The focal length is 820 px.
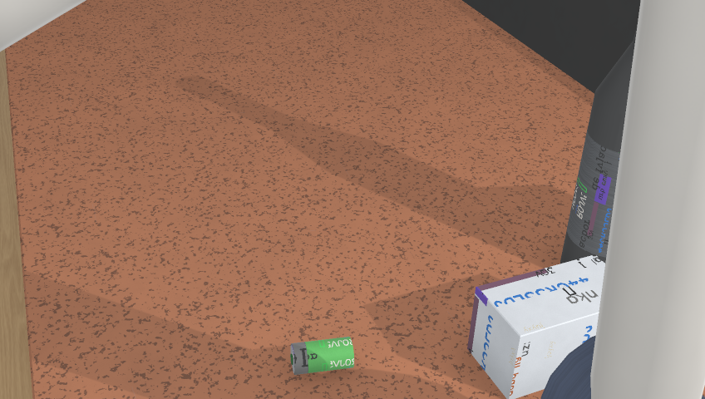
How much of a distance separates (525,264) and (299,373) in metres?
0.273

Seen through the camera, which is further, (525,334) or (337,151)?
(337,151)

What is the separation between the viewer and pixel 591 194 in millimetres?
750

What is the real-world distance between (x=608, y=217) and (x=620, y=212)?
343 mm

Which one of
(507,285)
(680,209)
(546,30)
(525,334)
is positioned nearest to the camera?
(680,209)

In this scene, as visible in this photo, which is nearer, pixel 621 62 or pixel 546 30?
pixel 621 62

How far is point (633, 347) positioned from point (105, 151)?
717 millimetres

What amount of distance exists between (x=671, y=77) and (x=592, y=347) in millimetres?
226

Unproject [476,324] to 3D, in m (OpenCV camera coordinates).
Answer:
(0.105, 0.105, 0.692)

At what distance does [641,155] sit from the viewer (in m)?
0.388

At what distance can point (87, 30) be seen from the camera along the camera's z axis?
4.308 feet

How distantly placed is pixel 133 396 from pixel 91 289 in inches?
5.92

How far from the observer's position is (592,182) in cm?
74.5

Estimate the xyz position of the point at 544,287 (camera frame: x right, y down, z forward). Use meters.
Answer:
(0.159, 0.073, 0.681)

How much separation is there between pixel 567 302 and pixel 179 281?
0.360 m

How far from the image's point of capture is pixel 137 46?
1265mm

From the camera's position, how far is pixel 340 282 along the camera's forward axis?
792 mm

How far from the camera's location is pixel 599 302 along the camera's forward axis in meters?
0.667

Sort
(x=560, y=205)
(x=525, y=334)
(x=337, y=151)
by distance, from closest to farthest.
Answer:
(x=525, y=334), (x=560, y=205), (x=337, y=151)

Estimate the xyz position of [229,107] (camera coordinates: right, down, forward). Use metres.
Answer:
(-0.165, -0.123, 1.098)

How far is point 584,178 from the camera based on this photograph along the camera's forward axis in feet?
2.473

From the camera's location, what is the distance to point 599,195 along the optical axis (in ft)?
2.439

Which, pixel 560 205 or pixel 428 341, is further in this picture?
pixel 560 205
